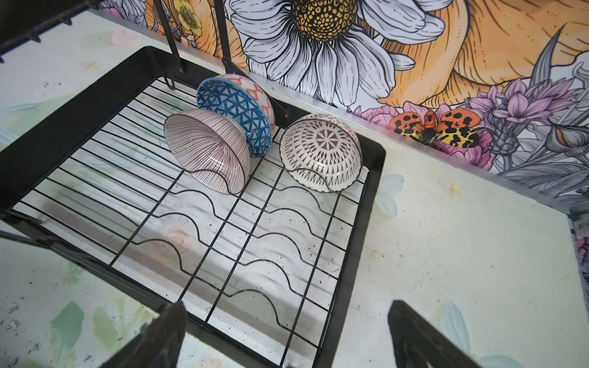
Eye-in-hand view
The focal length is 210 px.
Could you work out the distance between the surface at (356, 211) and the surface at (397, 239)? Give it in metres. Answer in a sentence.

The distance is about 0.079 m.

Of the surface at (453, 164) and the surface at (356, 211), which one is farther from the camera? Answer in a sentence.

I'd go with the surface at (453, 164).

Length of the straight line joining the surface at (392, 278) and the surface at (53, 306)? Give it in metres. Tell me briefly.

roughly 0.415 m

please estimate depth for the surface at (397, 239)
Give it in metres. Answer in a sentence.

It's about 0.310 m away.

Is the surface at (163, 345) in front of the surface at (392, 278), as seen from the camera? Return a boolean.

true

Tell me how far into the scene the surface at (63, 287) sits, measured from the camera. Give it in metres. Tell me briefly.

Looks like 0.243 m.

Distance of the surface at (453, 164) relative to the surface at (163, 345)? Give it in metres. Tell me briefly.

Around 0.508 m, point to point.

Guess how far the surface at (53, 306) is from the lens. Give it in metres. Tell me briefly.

0.234 m or so.

